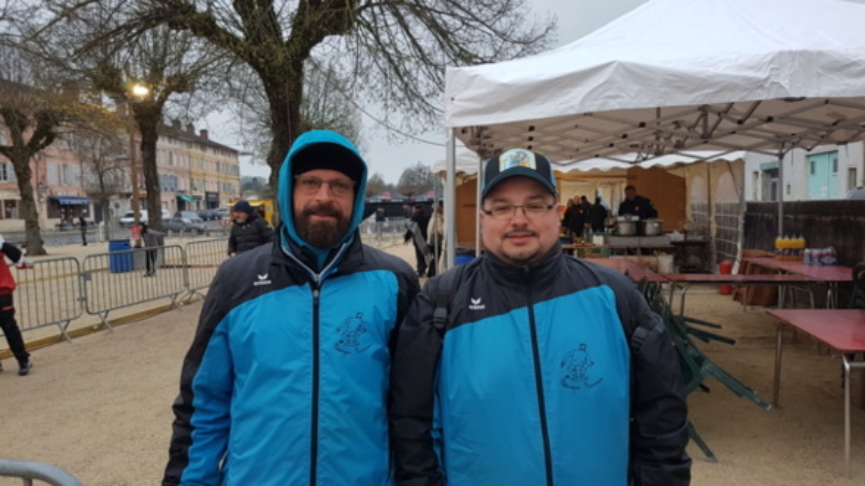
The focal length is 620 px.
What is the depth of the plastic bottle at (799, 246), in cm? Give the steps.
Edge pixels: (802, 236), (802, 260)
True size: about 34.2 cm
Size in the image = 260 - 236 = 24 px
Distance = focal length * true size / size in the image = 620 * 34.2 / 24 = 883.5 cm
